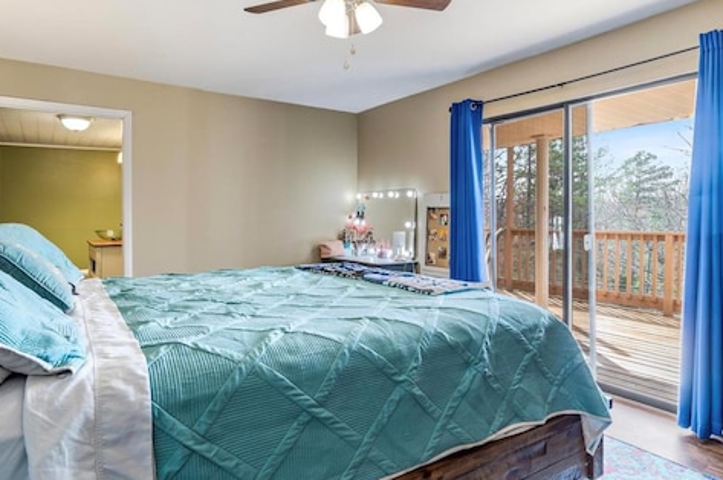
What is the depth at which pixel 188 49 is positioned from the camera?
11.7ft

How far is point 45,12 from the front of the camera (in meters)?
2.94

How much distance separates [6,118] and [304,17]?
14.9 feet

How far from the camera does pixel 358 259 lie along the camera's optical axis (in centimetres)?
502

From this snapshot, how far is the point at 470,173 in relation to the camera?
4056 mm

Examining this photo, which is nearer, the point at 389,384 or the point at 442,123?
the point at 389,384

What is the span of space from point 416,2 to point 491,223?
246 cm

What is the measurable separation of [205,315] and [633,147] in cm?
443

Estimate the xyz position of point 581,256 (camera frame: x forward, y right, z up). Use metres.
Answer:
(3.48, 1.69, -0.12)

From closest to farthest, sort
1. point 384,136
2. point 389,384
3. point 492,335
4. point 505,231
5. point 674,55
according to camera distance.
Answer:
1. point 389,384
2. point 492,335
3. point 674,55
4. point 505,231
5. point 384,136

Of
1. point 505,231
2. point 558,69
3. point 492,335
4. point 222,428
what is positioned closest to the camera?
point 222,428

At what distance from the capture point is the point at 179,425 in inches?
44.6

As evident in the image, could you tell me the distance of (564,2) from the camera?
2641 millimetres

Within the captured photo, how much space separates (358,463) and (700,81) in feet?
9.00

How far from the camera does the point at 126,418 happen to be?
1.07 meters

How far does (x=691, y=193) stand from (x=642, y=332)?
90.9 inches

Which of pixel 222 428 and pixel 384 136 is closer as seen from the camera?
pixel 222 428

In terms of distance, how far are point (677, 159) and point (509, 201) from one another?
167cm

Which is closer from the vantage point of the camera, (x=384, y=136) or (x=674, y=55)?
(x=674, y=55)

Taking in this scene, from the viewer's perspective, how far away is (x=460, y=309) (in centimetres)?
185

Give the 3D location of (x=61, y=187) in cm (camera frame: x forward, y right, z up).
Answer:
(786, -494, 89)

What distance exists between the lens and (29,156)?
7.63 meters

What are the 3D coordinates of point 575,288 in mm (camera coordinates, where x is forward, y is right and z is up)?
(3545, 1667, -368)
